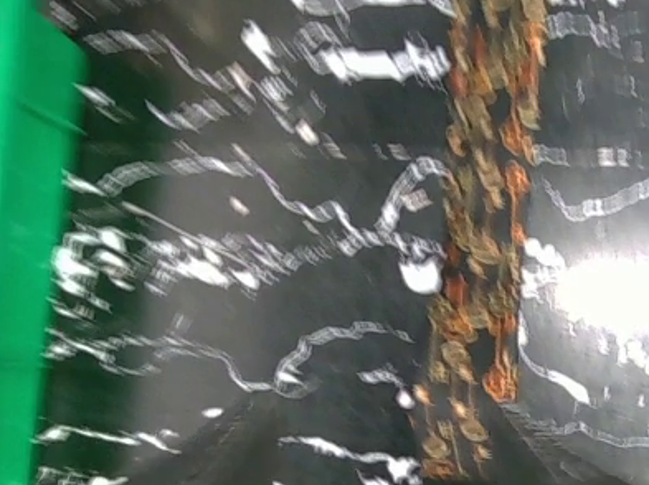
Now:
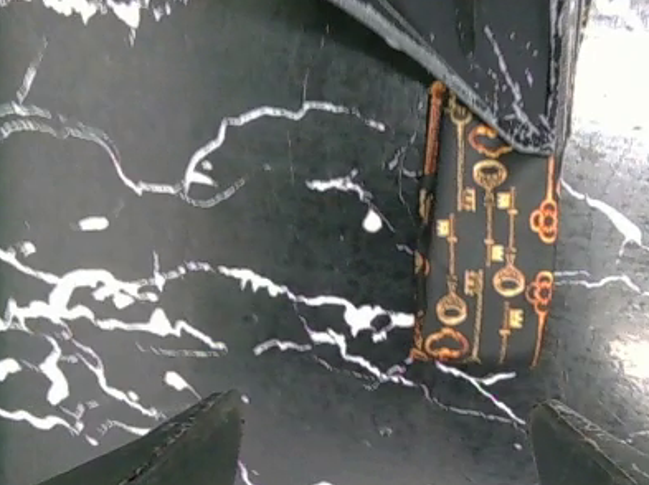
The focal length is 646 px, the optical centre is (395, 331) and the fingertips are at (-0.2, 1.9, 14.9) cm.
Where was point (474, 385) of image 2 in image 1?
out of view
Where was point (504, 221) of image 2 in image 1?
[463, 384]
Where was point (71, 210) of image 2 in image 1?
[199, 404]
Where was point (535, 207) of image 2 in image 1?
[486, 372]
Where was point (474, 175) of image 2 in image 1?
[443, 355]
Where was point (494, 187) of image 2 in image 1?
[457, 361]
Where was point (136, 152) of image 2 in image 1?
[245, 363]
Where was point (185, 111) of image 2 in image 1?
[279, 334]
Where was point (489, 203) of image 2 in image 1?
[453, 372]
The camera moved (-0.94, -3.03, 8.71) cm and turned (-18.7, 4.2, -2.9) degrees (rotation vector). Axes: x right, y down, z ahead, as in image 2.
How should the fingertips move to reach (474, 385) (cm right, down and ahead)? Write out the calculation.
Same point in image 1: out of view, so can't triangulate
Depth ≈ 20.7 cm
Right of the camera = (x - centre x) · depth / focal length = (474 - 395) · 20.7 / 646 = 2.5 cm
Down from the camera = (y - centre y) · depth / focal length = (385 - 331) · 20.7 / 646 = 1.7 cm
Offset = (right, down, depth) - fingertips = (2.5, 1.7, 20.7) - (-0.2, 1.9, 14.9) = (2.7, -0.2, 5.8) cm
Is that point where the fingertips would close? no
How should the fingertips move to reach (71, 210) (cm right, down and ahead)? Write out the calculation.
Same point in image 1: (199, 404)
Lens distortion: small
With the camera's turn undone = (199, 404) rotated by (18.7, -4.2, 2.9) degrees = (143, 178)
Parallax in x = 143 - 71 = 72 px
Pixels from centre = 143 - 395 = -252 px
Depth = (focal length · move right - pixels from centre · move ahead) / parallax = (646 · (-0.94) - (-252) · 8.71) / 72 = (-607.24 - (-2194.92)) / 72 = 1587.68 / 72 = 22.1 cm
Right of the camera = (x - centre x) · depth / focal length = (71 - 395) · 22.1 / 646 = -11.1 cm
Down from the camera = (y - centre y) · depth / focal length = (210 - 331) · 22.1 / 646 = -4.1 cm
Offset = (right, down, depth) - fingertips = (-11.1, -4.1, 22.1) - (-0.2, 1.9, 14.9) = (-10.9, -6.0, 7.2) cm
Is that point where the fingertips would close? no
